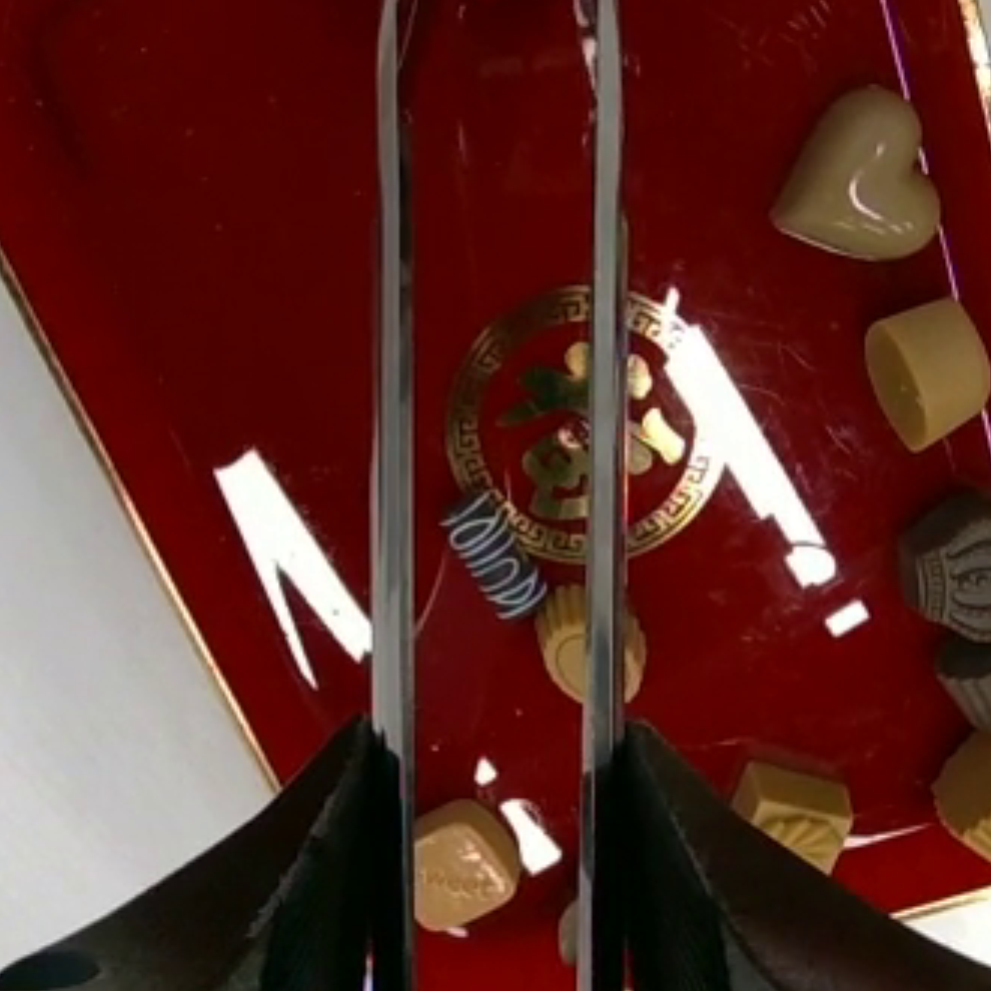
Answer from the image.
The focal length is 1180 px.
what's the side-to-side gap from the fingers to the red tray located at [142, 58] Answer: Left by 6.3 centimetres.
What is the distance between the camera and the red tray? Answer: Approx. 20.8 centimetres.
